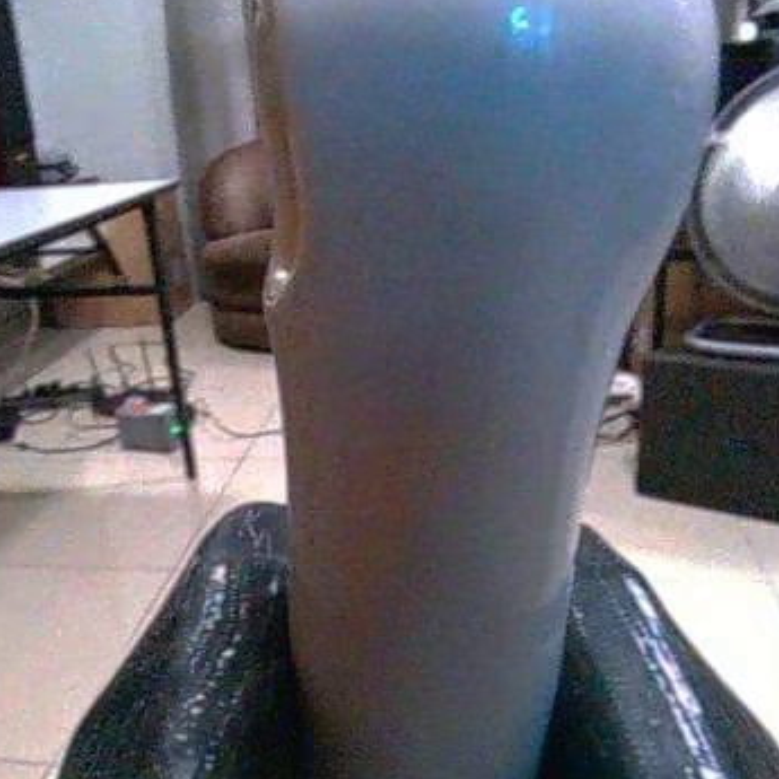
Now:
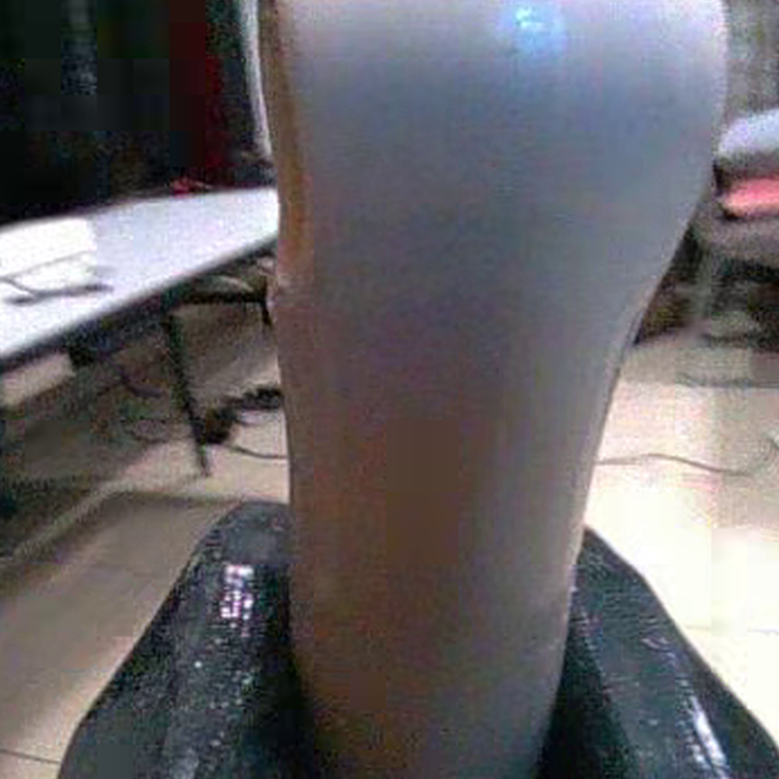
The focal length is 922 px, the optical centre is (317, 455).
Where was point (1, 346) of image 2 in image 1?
out of view
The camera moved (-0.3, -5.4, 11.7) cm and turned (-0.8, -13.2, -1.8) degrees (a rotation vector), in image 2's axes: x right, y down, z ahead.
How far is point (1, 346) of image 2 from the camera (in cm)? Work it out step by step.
In image 1: out of view, so can't triangulate
Depth by eye ≈ 91.3 cm
